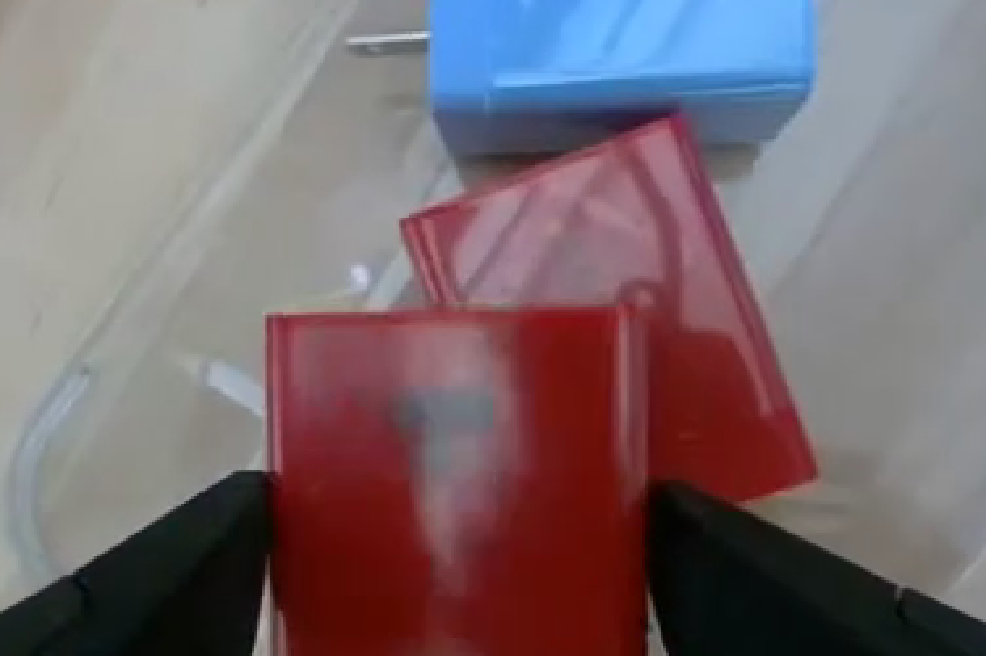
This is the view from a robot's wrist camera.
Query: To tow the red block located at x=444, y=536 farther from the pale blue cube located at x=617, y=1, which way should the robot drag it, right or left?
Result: left
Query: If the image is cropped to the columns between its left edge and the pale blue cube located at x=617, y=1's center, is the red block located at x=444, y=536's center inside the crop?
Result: yes
